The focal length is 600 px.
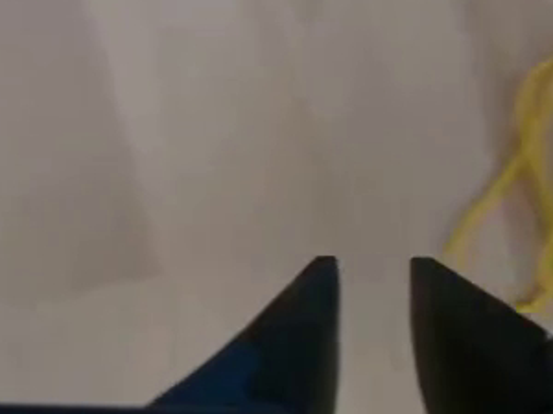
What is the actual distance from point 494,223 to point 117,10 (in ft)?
0.379

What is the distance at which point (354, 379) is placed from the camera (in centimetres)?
16.6

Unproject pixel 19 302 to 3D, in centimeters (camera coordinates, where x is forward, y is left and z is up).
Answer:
(16.2, 6.8, -2.5)

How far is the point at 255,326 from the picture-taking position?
77 millimetres

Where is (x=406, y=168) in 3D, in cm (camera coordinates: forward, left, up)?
(16.0, -3.5, 1.1)

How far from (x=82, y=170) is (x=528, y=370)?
0.410 feet

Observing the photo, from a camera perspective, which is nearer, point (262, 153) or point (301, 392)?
point (301, 392)

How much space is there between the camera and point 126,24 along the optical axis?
6.05 inches

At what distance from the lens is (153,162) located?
158 millimetres

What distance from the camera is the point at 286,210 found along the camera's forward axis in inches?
6.31

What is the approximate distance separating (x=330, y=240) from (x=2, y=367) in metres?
0.094

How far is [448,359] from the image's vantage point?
8.0 cm

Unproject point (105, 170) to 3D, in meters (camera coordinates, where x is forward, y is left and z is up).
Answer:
(0.158, 0.045, 0.010)

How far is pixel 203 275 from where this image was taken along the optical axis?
16.2 centimetres

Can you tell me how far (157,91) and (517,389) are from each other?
0.396 ft

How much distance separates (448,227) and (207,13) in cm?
8.6

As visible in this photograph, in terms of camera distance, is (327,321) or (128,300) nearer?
(327,321)

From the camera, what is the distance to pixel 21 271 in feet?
0.528

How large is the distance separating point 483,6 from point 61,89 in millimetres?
113

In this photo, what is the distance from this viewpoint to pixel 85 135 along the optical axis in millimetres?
157

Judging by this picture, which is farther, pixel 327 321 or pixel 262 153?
pixel 262 153
